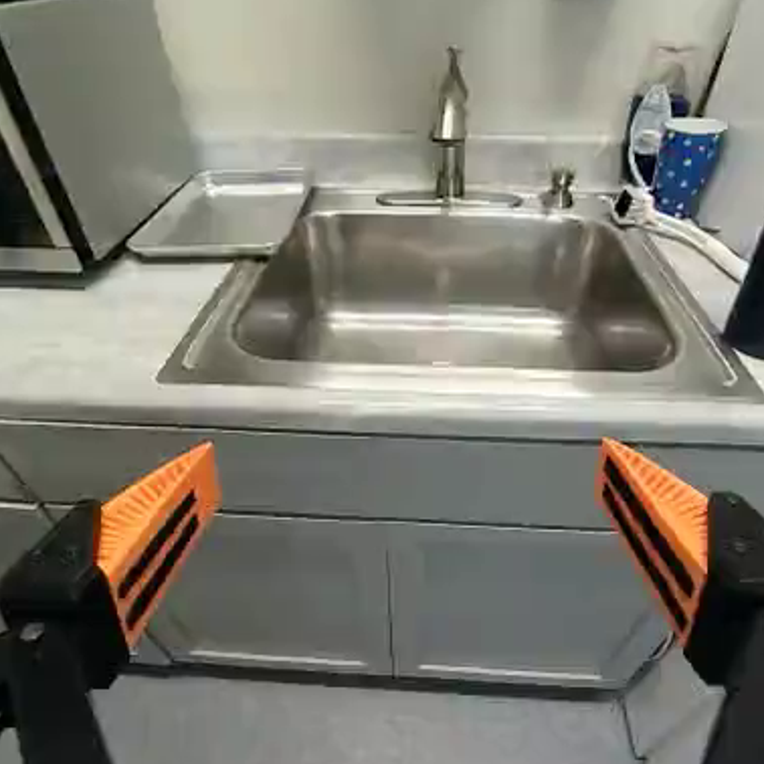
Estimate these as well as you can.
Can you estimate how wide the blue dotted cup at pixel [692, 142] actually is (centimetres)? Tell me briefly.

8.2cm wide.

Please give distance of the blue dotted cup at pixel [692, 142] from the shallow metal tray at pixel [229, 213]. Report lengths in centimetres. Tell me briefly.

Best guess: 74.8cm.

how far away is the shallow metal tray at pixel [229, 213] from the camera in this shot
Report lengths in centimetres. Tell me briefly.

Maybe 83.7cm.

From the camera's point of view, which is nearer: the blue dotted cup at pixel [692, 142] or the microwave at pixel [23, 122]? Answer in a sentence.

That would be the microwave.

